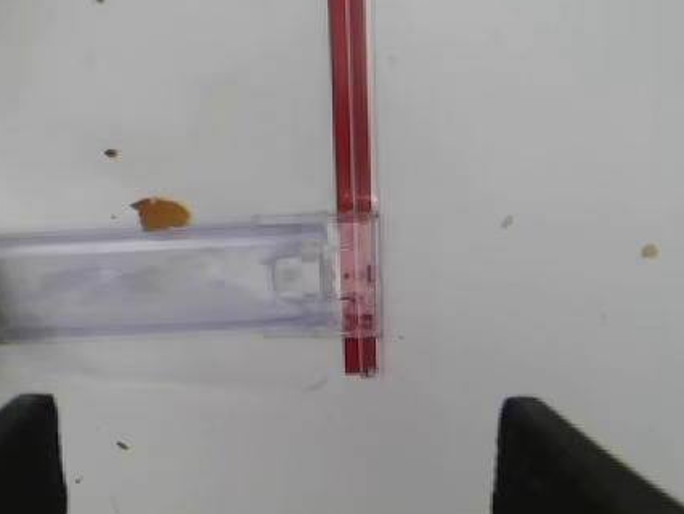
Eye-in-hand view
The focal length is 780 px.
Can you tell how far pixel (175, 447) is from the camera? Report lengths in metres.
~0.256 metres.
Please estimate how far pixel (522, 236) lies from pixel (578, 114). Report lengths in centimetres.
~3.8 centimetres.
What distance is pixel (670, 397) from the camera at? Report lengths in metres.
~0.255 metres.
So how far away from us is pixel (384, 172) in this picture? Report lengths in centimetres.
~22.8 centimetres.
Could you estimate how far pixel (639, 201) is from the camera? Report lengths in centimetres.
~23.4 centimetres.
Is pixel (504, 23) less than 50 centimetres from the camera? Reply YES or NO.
YES.
